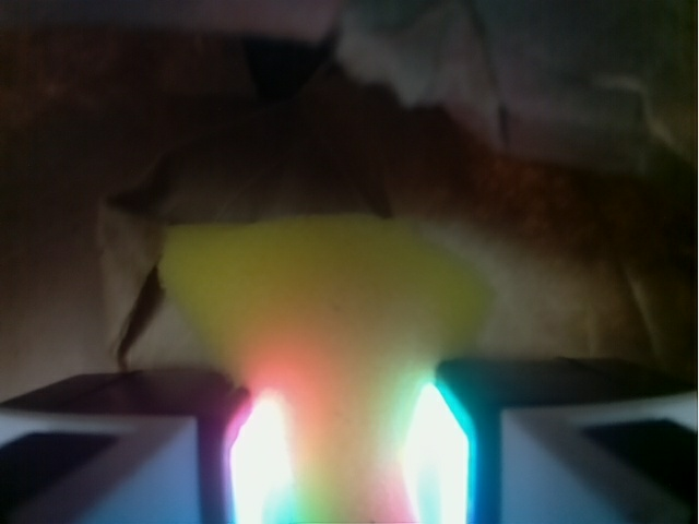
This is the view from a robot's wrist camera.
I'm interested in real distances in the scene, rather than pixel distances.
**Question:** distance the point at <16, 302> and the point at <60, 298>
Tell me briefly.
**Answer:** Around 10 mm.

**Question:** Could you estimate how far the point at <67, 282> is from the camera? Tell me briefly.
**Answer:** Maybe 78 mm.

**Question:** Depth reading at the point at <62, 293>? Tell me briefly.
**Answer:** Roughly 78 mm.

